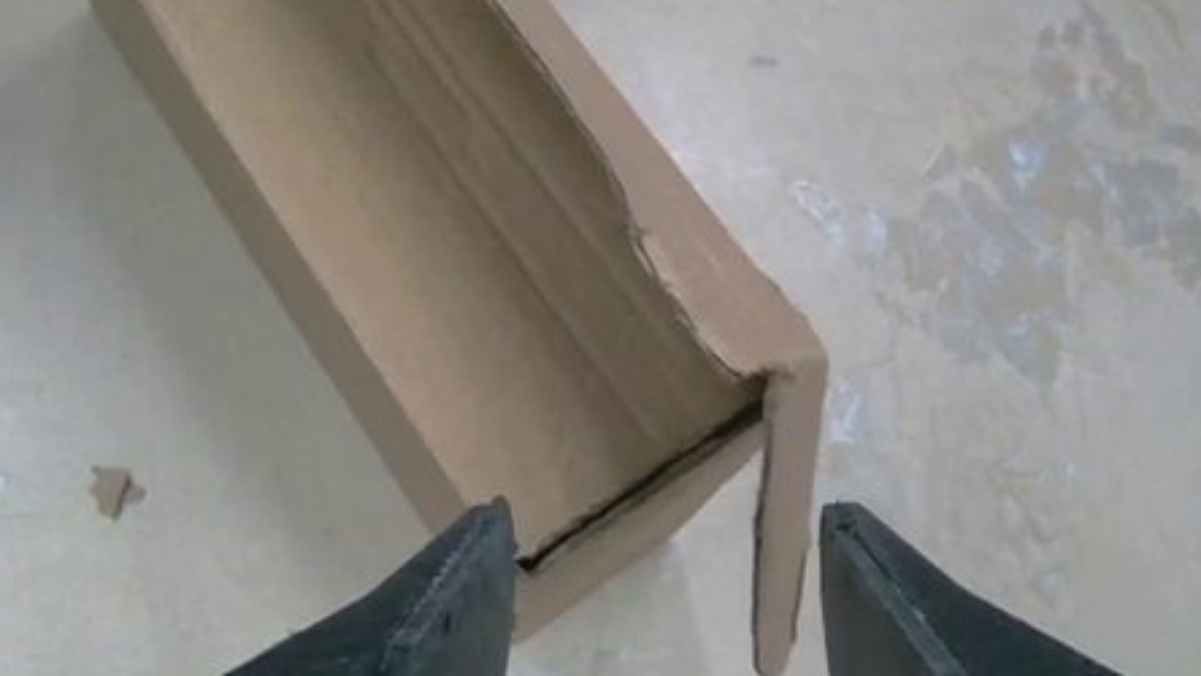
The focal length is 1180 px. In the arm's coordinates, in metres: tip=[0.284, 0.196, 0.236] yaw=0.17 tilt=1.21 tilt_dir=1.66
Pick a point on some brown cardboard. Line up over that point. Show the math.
Brown cardboard: at (563, 347)
Going straight down, the gripper lands at: (613, 550)
Error right in the picture: about -0.010 m
Error up in the picture: about 0.032 m
Picture right, in the arm's axes = (cos(yaw), sin(yaw)) = (cos(0.17), sin(0.17)) = (0.986, 0.169)
Picture up, in the arm's axes = (-sin(yaw), cos(yaw)) = (-0.169, 0.986)
Move = error right * picture right + error up * picture up = -0.010 * (0.986, 0.169) + 0.032 * (-0.169, 0.986) = (-0.015, 0.030) m
Goal = tip + move = (0.284, 0.196) + (-0.015, 0.030) = (0.269, 0.226) m
Length of the move = sqrt((-0.015)^2 + 0.030^2) = 0.034 m
Lined up already (within 0.02 m)? 0.034 >= 0.02, so no
